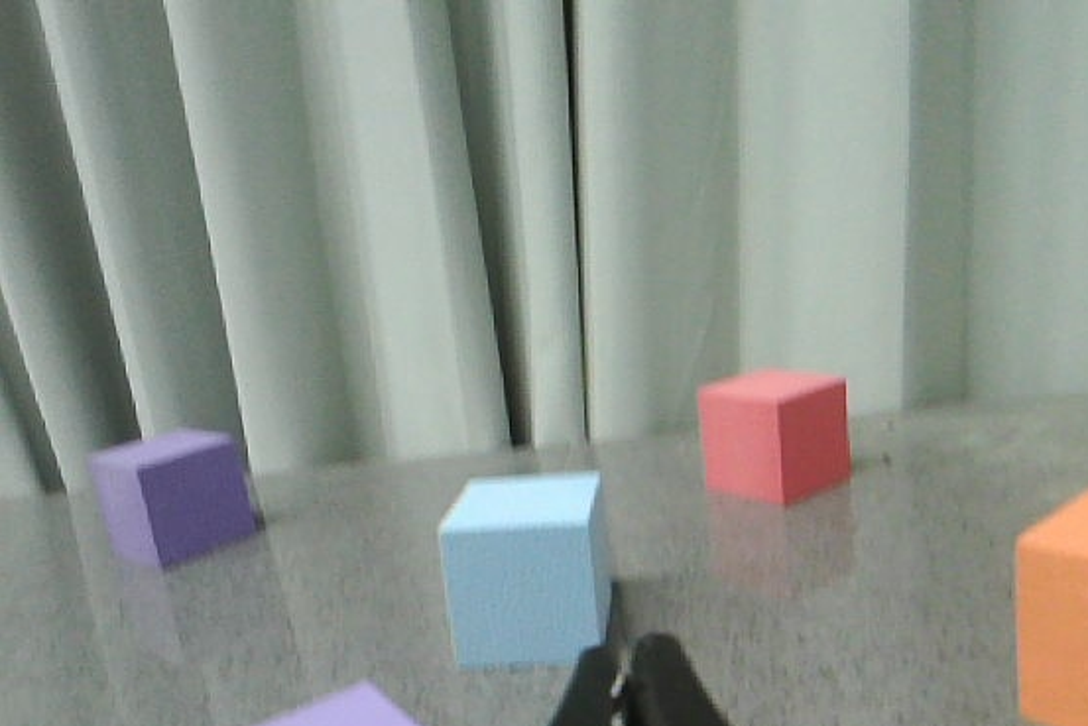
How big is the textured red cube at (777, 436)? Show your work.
Real span ≈ 8.2 cm
Opposite edges: (703, 442), (846, 431)
Span in the image = sqrt((846 - 703)^2 + (442 - 431)^2) = 143 px
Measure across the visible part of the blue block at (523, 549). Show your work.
Real span ≈ 8.2 cm
Opposite edges: (519, 476), (530, 661)
Span in the image = sqrt((530 - 519)^2 + (661 - 476)^2) = 185 px
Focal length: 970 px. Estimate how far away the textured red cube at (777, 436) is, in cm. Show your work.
Distance = focal length * real span / span in the image = 970 * 8.2 / 143 = 55.6 cm
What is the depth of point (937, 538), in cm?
47.2
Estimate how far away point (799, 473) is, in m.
0.54
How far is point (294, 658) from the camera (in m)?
0.42
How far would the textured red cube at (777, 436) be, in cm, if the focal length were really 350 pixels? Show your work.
Distance = focal length * real span / span in the image = 350 * 8.2 / 143 = 20.1 cm
